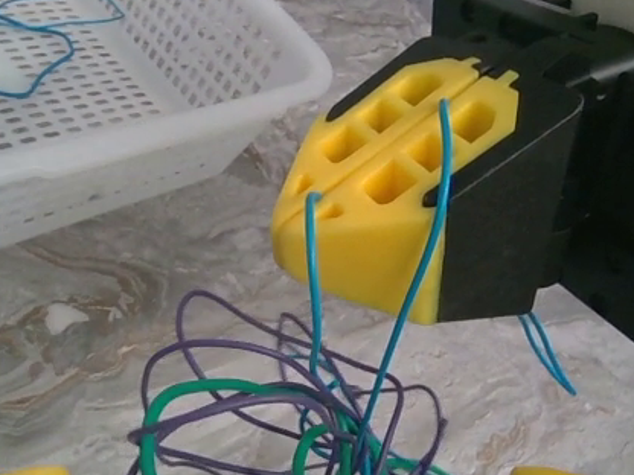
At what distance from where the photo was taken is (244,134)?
366 millimetres

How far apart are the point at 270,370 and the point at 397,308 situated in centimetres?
21.3

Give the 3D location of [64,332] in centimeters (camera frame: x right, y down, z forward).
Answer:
(-13.2, 5.0, 30.3)

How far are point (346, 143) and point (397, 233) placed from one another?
0.118ft

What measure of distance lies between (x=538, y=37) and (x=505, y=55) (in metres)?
0.014

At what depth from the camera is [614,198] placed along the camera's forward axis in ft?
0.500

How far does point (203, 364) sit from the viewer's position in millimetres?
324

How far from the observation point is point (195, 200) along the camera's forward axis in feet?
1.317

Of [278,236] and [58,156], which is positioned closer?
[278,236]

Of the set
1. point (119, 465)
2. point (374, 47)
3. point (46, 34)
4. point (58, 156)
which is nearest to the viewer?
point (58, 156)

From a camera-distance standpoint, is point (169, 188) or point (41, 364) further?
point (169, 188)

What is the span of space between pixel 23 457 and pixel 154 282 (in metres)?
0.121

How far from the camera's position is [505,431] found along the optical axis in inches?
14.92

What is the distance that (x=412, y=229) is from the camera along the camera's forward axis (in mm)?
127

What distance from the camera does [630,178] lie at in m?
0.147

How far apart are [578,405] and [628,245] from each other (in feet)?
1.020

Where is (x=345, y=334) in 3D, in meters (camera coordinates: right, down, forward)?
(0.017, 0.061, 0.378)

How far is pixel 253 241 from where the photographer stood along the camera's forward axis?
0.399m

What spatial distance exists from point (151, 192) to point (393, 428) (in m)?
0.201

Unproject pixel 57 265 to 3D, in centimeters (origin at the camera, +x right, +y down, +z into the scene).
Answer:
(-14.6, 1.6, 32.7)

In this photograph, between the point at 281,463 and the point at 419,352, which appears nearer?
the point at 281,463

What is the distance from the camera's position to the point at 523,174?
0.424ft

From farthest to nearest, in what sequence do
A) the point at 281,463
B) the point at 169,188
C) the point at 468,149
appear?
1. the point at 169,188
2. the point at 281,463
3. the point at 468,149
